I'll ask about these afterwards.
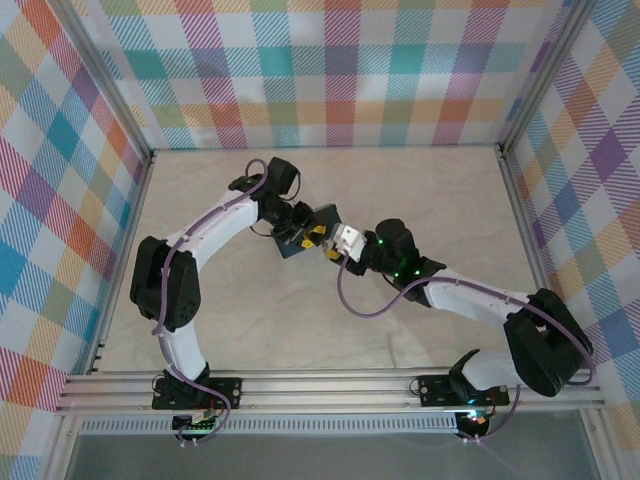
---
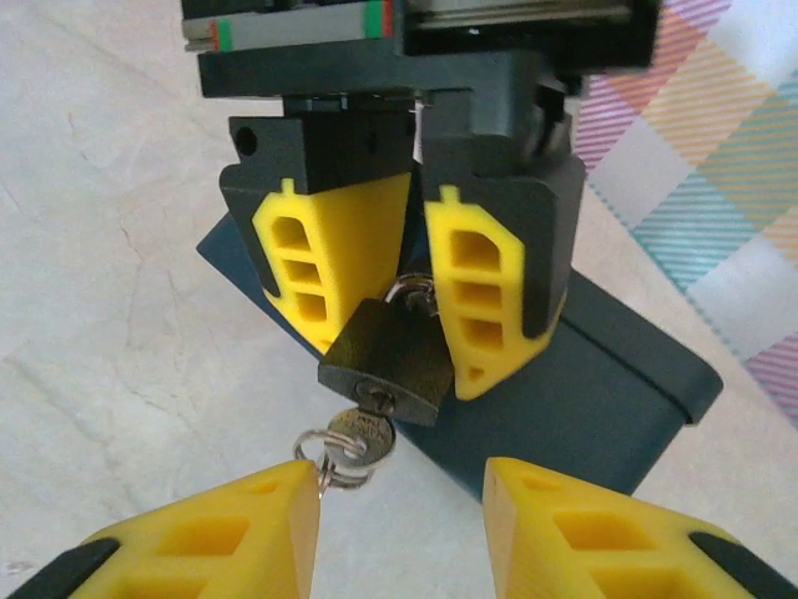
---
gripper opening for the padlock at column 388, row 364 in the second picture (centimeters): 3.1
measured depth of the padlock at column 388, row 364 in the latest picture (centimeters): 11.7
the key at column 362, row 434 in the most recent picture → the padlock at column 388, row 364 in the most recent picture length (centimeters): 1.7
